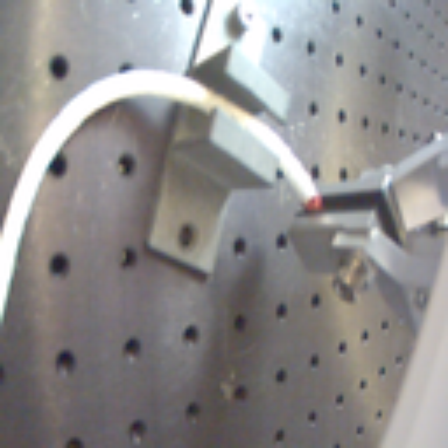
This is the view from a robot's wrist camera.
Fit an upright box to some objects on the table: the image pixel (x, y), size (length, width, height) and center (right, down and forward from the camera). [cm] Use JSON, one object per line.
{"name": "gray metal bracket", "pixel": [208, 159], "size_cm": [3.9, 2.9, 2.9], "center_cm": [-0.5, -0.8, 13.0]}

